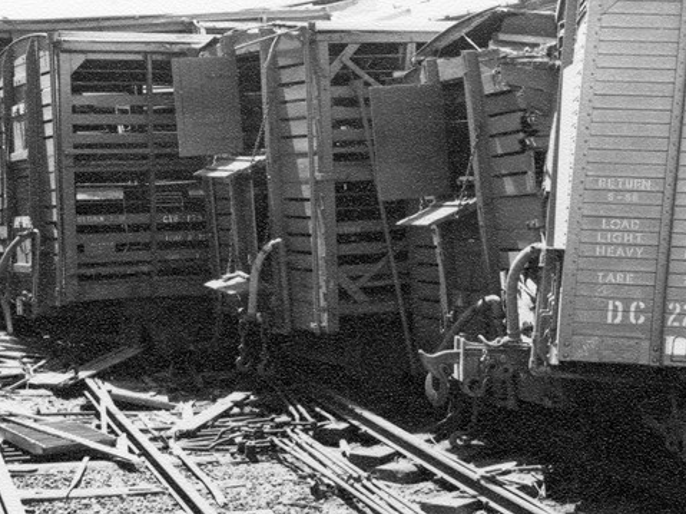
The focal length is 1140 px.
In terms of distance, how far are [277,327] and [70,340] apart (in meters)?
3.64

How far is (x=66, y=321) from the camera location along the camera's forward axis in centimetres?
1369

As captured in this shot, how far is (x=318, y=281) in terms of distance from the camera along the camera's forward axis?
994cm

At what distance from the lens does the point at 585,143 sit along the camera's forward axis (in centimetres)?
681

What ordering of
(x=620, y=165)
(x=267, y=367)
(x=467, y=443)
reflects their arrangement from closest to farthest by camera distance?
(x=620, y=165), (x=467, y=443), (x=267, y=367)

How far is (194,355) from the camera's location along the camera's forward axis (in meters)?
12.4

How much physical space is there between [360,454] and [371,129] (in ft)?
9.88

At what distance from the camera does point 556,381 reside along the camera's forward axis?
784 centimetres

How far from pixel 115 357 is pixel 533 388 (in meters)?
5.23

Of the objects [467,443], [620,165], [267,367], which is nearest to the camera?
[620,165]

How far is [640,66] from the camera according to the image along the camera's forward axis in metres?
6.81

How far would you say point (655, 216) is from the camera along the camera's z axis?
22.4 feet

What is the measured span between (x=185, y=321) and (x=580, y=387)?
5.89 meters

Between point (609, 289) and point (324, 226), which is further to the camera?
point (324, 226)

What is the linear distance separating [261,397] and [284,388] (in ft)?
1.20

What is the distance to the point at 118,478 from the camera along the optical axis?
797 cm

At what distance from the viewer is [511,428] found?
9358 millimetres

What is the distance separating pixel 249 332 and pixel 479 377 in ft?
14.3

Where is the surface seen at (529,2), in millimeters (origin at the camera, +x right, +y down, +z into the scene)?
(1520, -2089, 9441)

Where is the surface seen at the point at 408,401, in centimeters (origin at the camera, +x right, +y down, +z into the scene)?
(60, 133, 1056)

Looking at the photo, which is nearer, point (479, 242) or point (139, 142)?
point (479, 242)

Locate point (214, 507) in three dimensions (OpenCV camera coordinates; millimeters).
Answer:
(-830, 1615, 7335)

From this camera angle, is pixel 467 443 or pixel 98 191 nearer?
pixel 467 443
